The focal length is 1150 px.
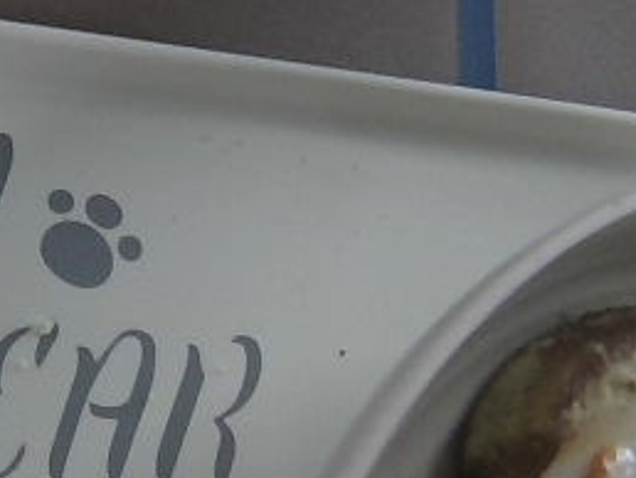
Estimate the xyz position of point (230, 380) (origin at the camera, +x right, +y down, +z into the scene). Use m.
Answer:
(-0.018, 0.030, 0.242)

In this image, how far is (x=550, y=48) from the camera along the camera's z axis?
0.302 metres

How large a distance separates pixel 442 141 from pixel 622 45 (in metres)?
0.068

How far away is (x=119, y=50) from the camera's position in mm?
242

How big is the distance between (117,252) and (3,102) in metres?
0.039

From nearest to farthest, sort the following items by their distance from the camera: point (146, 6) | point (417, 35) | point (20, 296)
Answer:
1. point (20, 296)
2. point (146, 6)
3. point (417, 35)

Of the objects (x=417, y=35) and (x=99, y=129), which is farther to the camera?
(x=417, y=35)

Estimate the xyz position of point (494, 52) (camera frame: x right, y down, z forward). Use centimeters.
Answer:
(4.2, -4.6, 29.4)

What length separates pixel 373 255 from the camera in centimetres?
26.2

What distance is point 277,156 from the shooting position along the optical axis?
0.841 feet

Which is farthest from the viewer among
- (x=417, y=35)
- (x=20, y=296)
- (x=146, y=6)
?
(x=417, y=35)

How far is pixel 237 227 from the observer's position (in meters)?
0.249

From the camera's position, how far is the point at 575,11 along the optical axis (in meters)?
0.310

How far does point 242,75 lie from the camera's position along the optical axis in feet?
0.830

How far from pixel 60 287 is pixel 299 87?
7.1 centimetres

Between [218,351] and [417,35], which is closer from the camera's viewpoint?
[218,351]

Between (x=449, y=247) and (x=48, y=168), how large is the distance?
9.4 centimetres

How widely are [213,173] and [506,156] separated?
7.4 cm

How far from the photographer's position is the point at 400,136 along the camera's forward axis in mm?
271

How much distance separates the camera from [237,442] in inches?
9.44

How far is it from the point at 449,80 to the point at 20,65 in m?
0.106

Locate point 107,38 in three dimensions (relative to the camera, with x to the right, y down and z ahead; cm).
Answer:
(-4.5, -4.3, 24.2)
